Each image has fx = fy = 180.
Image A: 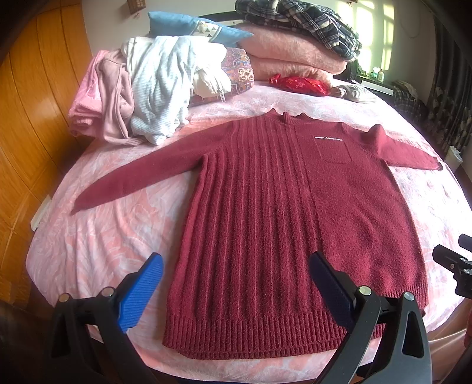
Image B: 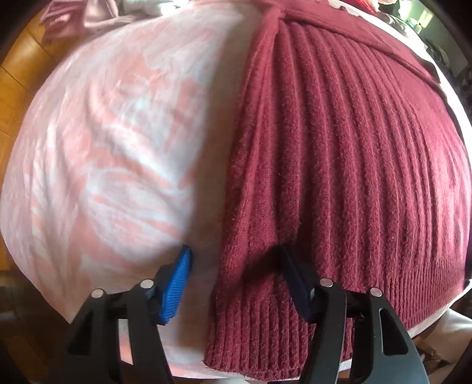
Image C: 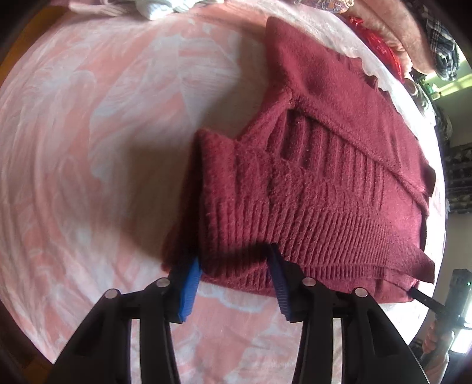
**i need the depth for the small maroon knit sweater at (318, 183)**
5.1 inches

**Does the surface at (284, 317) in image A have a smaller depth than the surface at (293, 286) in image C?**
no

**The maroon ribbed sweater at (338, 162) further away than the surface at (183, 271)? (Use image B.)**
yes

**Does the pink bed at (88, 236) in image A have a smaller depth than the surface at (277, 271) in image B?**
no

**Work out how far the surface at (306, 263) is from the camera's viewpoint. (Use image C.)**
5.2 inches

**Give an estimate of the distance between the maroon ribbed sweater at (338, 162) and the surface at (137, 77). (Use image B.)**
8.4 inches

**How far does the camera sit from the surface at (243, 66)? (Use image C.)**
6.4 inches

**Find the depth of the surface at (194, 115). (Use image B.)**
5.0 inches

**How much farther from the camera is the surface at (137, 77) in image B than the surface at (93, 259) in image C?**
1.2 inches

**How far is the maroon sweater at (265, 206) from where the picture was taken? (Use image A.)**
12.4 inches

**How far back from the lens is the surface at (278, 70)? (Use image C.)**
5.8 inches

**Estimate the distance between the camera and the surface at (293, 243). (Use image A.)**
10.6 inches

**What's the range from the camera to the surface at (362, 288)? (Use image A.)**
2.5 inches

